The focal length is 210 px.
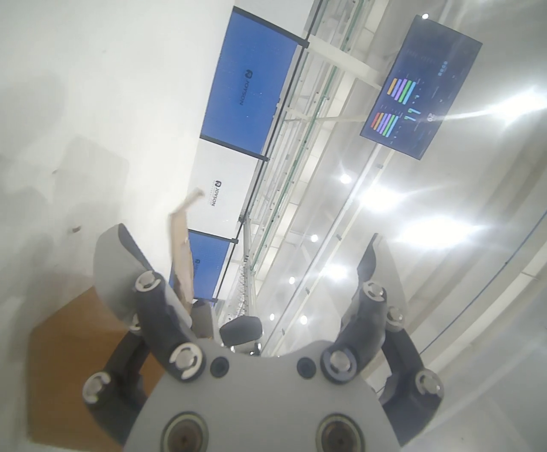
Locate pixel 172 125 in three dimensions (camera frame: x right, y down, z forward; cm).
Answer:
(-11.7, -12.6, 25.1)

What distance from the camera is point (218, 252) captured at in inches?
143.86

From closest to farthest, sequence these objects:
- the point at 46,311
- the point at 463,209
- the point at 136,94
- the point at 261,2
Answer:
1. the point at 46,311
2. the point at 136,94
3. the point at 261,2
4. the point at 463,209

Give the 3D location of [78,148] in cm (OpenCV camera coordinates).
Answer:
(-10.1, -4.2, 10.5)

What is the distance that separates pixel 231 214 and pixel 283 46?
7.709 ft

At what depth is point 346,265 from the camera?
203.21 inches

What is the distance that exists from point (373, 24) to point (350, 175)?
271.7 cm

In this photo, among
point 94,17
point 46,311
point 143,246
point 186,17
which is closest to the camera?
point 94,17

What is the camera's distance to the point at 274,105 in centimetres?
270.0

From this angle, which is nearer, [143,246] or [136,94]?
[136,94]

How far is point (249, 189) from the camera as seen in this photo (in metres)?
3.223

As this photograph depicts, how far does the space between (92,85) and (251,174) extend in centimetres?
306.8

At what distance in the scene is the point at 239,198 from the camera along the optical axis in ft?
10.621

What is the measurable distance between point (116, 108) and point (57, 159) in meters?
0.057

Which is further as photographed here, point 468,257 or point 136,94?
point 468,257

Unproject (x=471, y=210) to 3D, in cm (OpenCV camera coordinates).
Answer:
(345.7, -25.6, 325.0)

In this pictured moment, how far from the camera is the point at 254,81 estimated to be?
2591 millimetres

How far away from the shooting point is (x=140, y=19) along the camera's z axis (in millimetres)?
117

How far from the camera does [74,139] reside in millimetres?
100

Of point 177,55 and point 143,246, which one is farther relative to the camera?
point 143,246

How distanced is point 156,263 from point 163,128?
0.895 feet

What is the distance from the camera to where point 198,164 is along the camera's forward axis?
3032 mm

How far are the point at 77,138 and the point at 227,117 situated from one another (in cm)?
306.3
